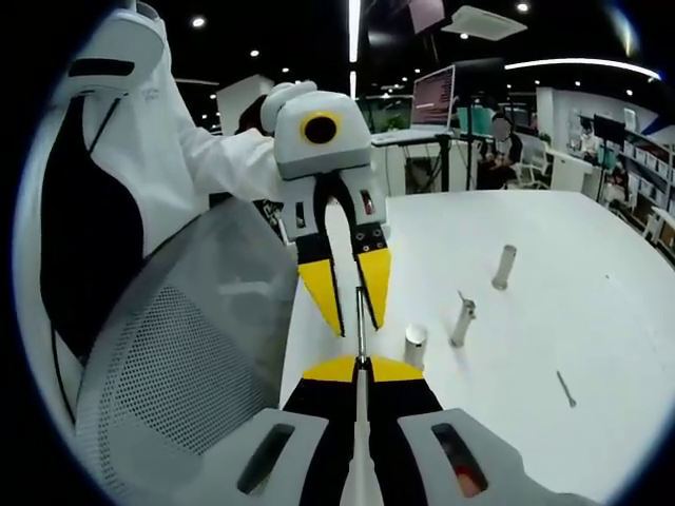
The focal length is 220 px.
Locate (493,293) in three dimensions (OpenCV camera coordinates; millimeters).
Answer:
(198, 50, 266)

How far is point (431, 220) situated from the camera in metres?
0.470

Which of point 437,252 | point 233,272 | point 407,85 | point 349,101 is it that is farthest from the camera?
point 407,85

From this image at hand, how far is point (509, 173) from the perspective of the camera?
70.19 inches

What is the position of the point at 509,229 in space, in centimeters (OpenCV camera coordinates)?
(34.6, -6.2, 39.7)

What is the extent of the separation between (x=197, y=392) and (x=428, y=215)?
526 millimetres

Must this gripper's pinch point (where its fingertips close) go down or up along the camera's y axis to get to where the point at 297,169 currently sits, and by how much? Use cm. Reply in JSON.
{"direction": "up", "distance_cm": 13.1}

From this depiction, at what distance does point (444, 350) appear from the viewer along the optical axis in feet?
0.701

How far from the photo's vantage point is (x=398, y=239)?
1.377ft

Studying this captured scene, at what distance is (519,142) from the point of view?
1.588 metres

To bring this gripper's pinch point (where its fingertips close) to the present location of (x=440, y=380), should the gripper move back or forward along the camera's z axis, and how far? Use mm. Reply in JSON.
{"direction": "forward", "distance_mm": 60}

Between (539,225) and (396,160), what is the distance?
155.6 cm

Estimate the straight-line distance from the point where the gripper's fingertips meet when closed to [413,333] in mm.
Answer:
62

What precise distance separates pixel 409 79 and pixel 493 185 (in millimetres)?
3760

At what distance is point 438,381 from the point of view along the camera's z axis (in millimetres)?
185

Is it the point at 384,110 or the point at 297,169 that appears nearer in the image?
the point at 297,169

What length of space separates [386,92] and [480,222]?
5.179m

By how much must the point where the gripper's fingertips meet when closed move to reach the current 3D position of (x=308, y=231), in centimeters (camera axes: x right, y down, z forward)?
(-3.3, -8.0, 2.3)

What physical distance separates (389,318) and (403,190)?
1.823 meters

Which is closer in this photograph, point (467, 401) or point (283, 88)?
point (283, 88)

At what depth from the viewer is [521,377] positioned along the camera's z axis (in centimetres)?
15.7

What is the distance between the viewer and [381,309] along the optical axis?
12.5 centimetres

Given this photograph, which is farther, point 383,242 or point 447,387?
point 447,387

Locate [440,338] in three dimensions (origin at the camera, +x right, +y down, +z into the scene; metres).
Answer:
(0.101, 0.092, 0.227)

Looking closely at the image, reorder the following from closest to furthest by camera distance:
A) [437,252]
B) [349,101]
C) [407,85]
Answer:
[349,101] < [437,252] < [407,85]

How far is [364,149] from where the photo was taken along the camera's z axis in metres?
0.158

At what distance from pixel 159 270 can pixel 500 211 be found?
67.6 cm
